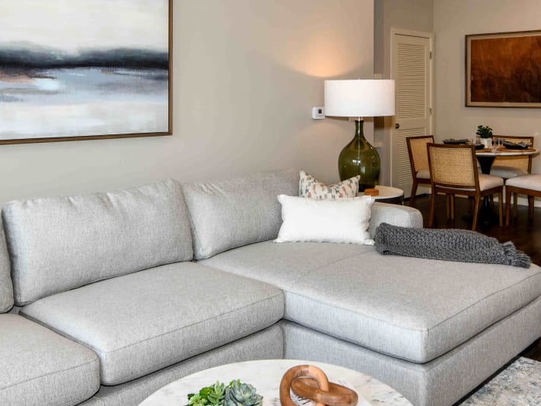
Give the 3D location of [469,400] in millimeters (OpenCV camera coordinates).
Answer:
(756, 747, 2751)

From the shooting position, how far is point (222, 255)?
333cm

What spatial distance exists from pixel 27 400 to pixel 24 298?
2.36 feet

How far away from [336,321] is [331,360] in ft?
0.55

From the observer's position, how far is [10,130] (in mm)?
3027

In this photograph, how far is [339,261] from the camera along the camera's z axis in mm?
3176

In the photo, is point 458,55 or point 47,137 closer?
point 47,137

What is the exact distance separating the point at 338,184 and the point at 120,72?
127 centimetres

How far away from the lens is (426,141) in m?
6.74

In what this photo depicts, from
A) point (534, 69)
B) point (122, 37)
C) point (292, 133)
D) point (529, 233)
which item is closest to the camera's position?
point (122, 37)

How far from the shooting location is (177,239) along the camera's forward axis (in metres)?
3.20

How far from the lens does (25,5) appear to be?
301cm

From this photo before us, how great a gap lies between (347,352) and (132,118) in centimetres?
155

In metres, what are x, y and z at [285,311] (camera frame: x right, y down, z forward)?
(0.06, 0.42, 2.85)

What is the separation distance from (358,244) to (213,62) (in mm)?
1230

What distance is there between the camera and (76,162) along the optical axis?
10.8 feet

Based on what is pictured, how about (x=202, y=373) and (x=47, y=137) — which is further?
(x=47, y=137)

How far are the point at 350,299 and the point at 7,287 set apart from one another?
4.10 feet

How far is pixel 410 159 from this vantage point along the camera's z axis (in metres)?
6.66

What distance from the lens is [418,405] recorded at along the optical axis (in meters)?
2.49

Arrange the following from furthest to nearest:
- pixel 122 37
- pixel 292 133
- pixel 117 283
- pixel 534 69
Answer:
pixel 534 69, pixel 292 133, pixel 122 37, pixel 117 283

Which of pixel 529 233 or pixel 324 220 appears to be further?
pixel 529 233

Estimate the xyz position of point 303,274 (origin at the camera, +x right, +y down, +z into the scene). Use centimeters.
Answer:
(14, 29, 296)
